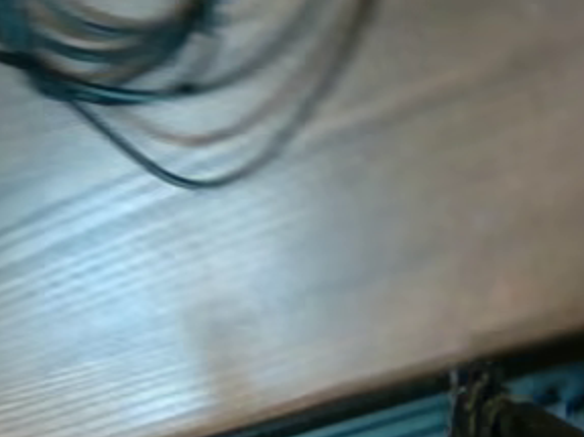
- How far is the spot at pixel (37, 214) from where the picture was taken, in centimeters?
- 30.7 centimeters.
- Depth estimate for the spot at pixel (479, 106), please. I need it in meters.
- It's roughly 0.358 meters from the lens.
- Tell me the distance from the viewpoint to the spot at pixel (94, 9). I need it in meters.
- Roughly 0.267 meters.
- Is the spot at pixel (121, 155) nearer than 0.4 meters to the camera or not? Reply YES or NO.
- YES
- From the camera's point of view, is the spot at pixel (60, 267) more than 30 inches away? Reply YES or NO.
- NO
